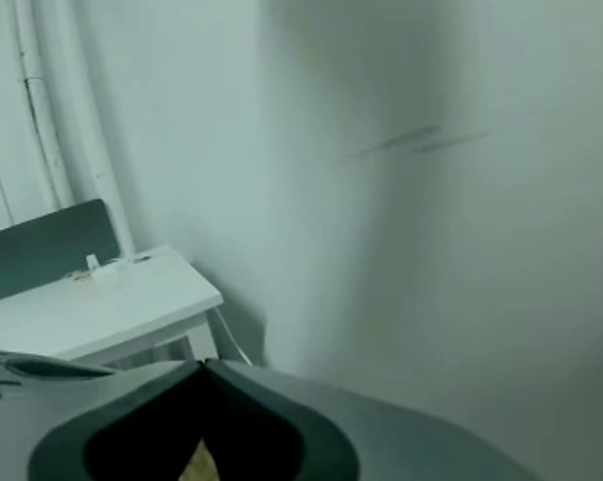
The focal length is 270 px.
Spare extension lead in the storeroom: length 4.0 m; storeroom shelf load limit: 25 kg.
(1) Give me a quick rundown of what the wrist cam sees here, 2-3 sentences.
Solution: The view is mostly a plain pale wall with a couple of dark scuff marks and soft shadows. On the left there's a small white table with a dark panel behind it and pale pipes running up the wall. The gripper fills the bottom of the frame.
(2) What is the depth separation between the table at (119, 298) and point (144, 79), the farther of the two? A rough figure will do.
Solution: Subtracting the depth of the table at (119, 298) from that of point (144, 79) gives 30 centimetres.
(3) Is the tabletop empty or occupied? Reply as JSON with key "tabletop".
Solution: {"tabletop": "occupied"}
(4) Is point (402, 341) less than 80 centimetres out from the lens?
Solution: yep
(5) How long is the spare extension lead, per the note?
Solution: The spare extension lead is 4.0 m long.
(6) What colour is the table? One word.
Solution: White
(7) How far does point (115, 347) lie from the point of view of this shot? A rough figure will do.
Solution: Point (115, 347) sits 41 centimetres from the camera.
